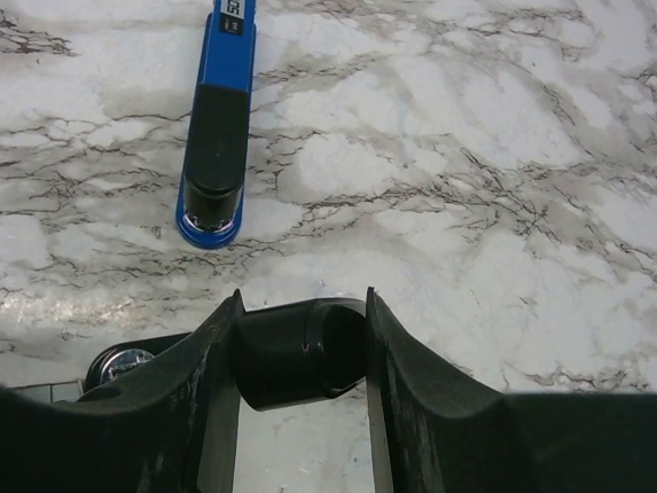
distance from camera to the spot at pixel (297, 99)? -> Around 296 millimeters.
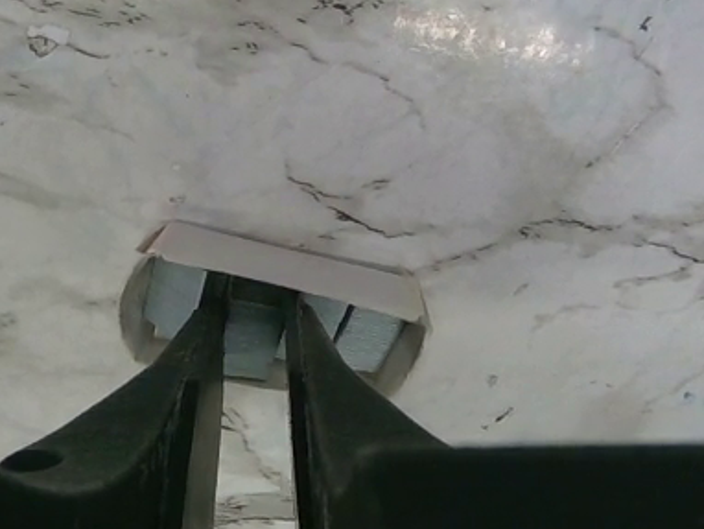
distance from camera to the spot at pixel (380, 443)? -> Around 81 millimeters.
